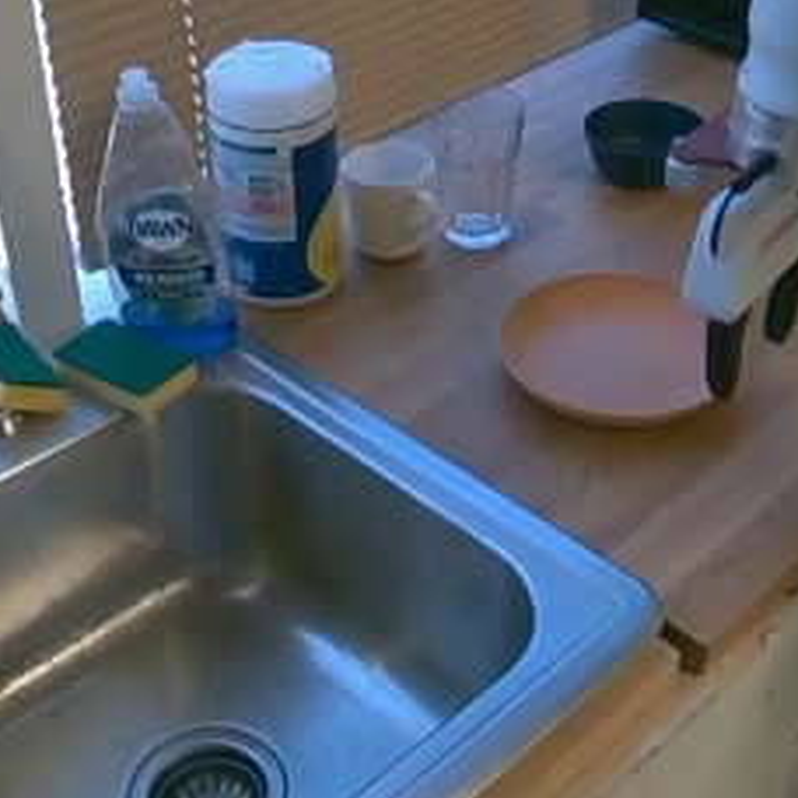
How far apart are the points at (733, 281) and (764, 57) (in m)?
0.140
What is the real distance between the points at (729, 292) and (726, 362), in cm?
10.1
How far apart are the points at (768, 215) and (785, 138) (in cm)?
4.9
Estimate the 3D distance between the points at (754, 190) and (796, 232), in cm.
7.2
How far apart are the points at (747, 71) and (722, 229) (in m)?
0.104
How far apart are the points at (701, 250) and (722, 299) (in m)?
0.034
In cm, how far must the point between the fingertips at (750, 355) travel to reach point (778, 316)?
4.1
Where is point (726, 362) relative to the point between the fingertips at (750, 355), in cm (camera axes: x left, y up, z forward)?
3.0, 0.0, -5.1
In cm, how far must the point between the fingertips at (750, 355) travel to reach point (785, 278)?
6.1
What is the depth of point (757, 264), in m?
0.900
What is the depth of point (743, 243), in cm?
86.7
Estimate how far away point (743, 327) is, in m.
0.948
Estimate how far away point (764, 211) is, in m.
0.874
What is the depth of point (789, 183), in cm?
89.7
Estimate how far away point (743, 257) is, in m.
0.874
